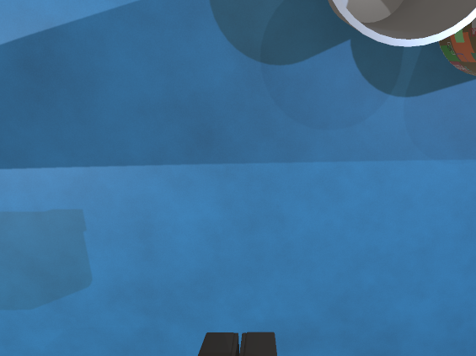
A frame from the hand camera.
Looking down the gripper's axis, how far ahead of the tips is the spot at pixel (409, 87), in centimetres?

20.5

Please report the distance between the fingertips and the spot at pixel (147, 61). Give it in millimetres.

232

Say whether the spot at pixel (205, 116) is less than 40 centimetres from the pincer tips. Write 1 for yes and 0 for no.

1

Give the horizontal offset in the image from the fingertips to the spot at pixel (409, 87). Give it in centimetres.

10.3 to the right

